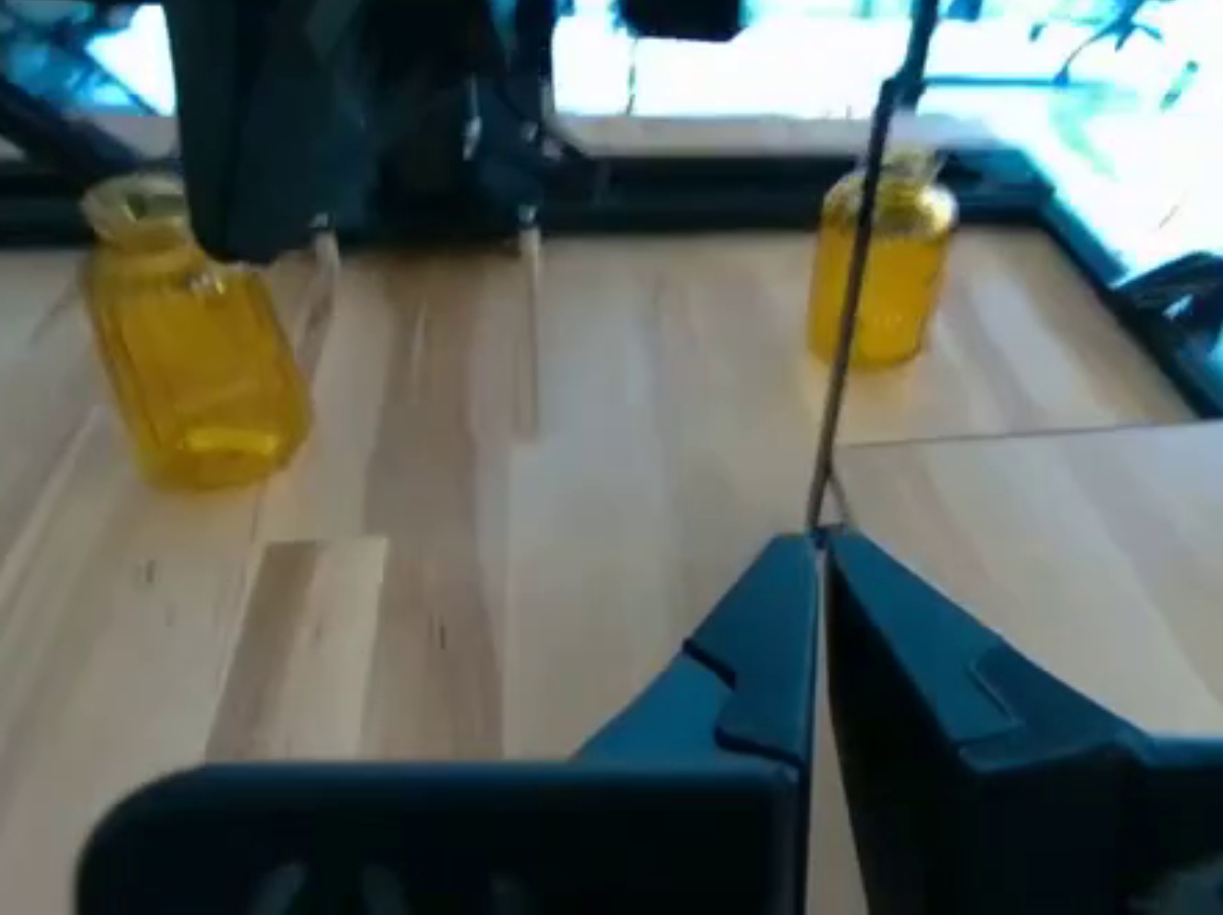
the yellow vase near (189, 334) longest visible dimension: 12 centimeters
